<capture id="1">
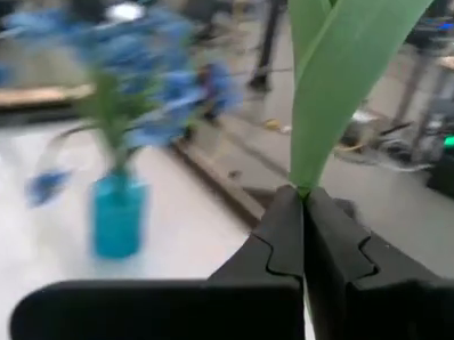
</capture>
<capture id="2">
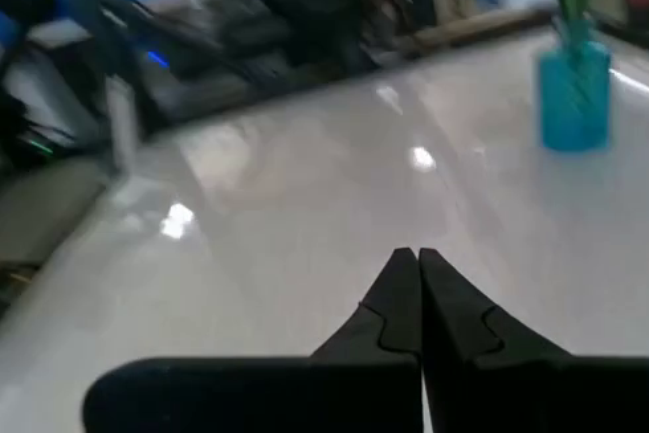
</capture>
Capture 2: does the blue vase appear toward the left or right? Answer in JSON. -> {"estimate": "right"}
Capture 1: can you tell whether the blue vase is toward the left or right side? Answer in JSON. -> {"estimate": "left"}
